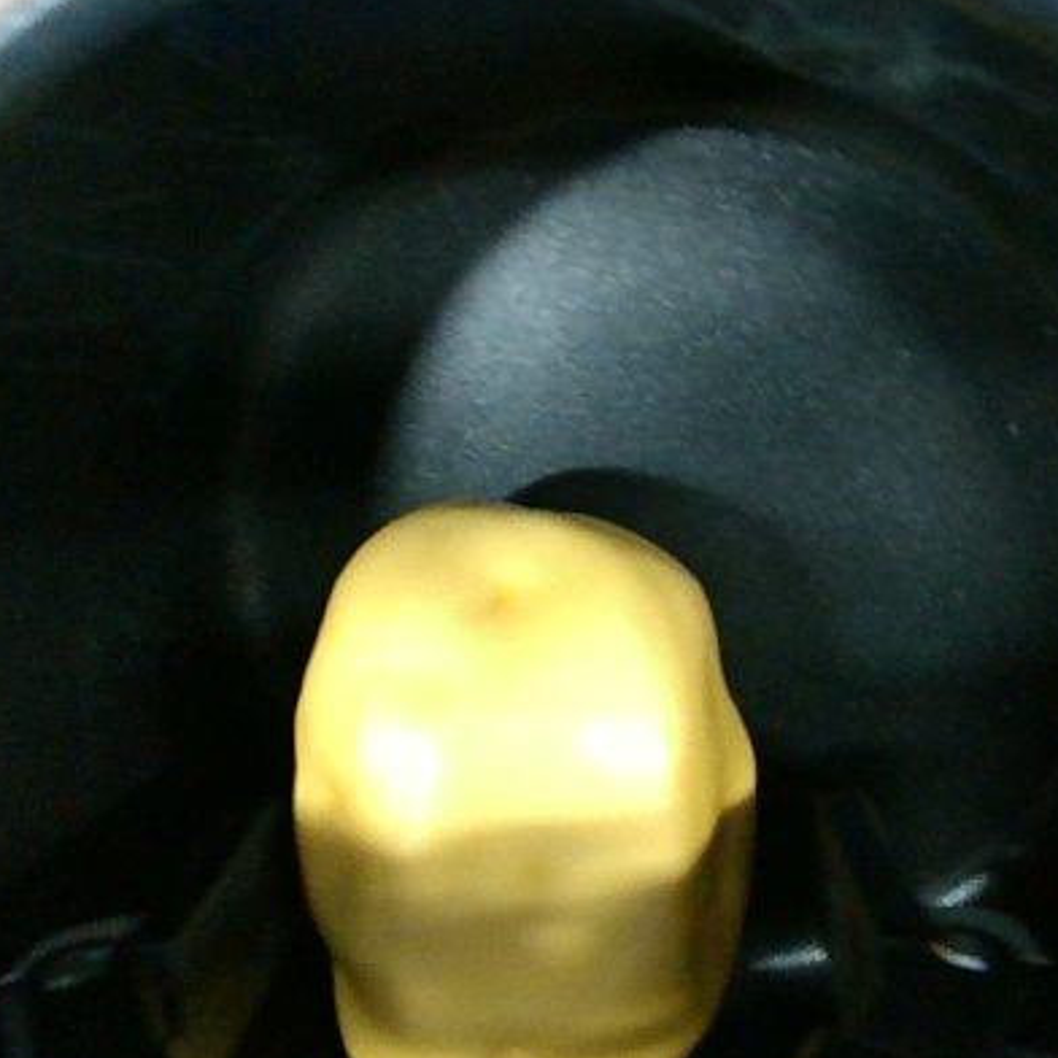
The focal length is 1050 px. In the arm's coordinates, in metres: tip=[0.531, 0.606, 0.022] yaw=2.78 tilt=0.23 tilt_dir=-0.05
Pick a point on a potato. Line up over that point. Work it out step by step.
Potato: pixel (519, 794)
Going straight down, the gripper lands at: (553, 827)
Offset right in the image ≈ 0.007 m, after correcting for the viewing angle (in raw pixels, the point is left of the landing spot)
Offset up in the image ≈ 0.025 m
Image right, in the arm's axes = (cos(yaw), sin(yaw)) = (cos(2.78), sin(2.78)) = (-0.935, 0.354)
Image up, in the arm's axes = (-sin(yaw), cos(yaw)) = (-0.354, -0.935)
Move = offset right × image right + offset up × image up = 0.007 × (-0.935, 0.354) + 0.025 × (-0.354, -0.935) = (-0.015, -0.021) m
Target = tip + move = (0.531, 0.606) + (-0.015, -0.021) = (0.516, 0.585) m
Length of the move = √((-0.015)² + (-0.021)²) = 0.026 m
Lined up to begin with (within 0.02 m)? 0.026 ≥ 0.02, so no
